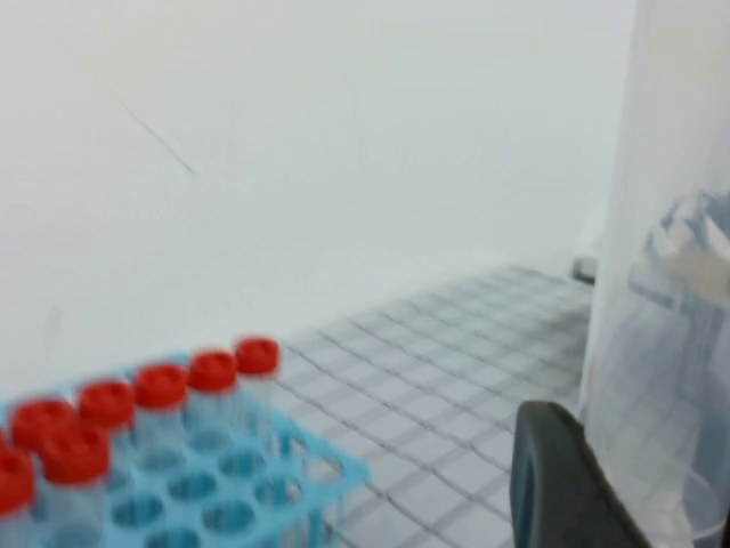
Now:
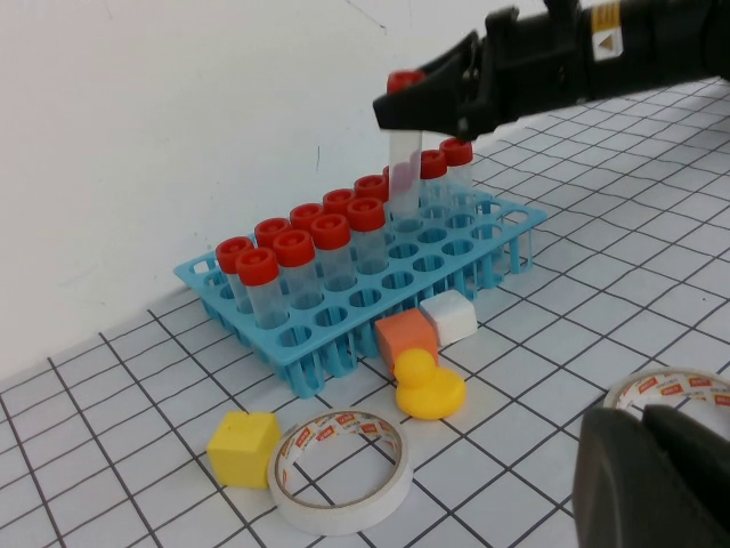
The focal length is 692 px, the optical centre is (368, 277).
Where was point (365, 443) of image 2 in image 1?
out of view
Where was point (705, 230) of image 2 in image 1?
hidden
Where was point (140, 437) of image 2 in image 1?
out of view
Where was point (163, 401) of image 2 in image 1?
out of view
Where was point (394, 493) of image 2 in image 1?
out of view
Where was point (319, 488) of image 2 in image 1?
out of view
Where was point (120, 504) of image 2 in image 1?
out of view
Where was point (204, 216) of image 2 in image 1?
out of view
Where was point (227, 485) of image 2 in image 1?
out of view
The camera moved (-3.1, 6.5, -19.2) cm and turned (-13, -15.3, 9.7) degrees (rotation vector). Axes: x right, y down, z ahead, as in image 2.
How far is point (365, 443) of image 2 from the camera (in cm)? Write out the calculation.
Same point in image 1: out of view, so can't triangulate
Depth by eye ≈ 46.1 cm
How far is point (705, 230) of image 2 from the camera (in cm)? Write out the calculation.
Same point in image 1: hidden, so can't triangulate
Depth by eye ≈ 64.1 cm
